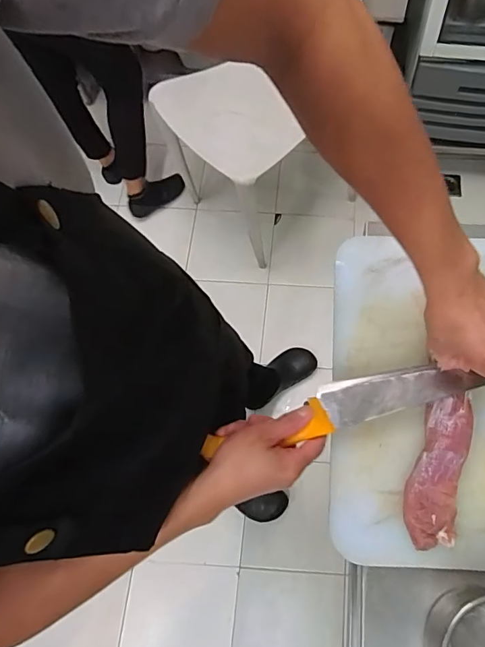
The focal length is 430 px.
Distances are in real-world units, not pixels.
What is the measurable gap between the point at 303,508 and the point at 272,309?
635 mm

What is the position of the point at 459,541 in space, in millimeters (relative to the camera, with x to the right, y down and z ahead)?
(224, 224, 398)

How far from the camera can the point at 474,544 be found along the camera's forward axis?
395mm

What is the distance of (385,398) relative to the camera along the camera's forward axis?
0.43 meters

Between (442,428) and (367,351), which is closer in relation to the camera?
(442,428)

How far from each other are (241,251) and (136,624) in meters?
1.23

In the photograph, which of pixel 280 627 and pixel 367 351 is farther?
pixel 280 627

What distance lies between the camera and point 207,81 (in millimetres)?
1268

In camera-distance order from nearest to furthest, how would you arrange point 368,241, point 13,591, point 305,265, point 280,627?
point 13,591
point 368,241
point 280,627
point 305,265

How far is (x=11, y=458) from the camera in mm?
250

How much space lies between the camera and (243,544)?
1.19m

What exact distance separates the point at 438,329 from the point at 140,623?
1377 millimetres

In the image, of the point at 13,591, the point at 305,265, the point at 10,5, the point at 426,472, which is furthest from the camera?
the point at 305,265

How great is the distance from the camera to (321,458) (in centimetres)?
123.5

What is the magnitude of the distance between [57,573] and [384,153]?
1.337 feet

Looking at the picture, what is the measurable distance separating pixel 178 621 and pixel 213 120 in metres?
1.45

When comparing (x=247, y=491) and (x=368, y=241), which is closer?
(x=247, y=491)

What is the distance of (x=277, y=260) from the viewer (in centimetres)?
153.3

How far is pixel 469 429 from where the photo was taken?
16.18 inches

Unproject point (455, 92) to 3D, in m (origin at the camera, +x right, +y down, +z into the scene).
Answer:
(0.647, -0.683, 1.219)

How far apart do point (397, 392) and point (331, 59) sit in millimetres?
309

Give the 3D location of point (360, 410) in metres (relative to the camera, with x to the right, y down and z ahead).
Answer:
(0.128, 0.092, 0.430)

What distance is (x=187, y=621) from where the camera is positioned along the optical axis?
127.8cm
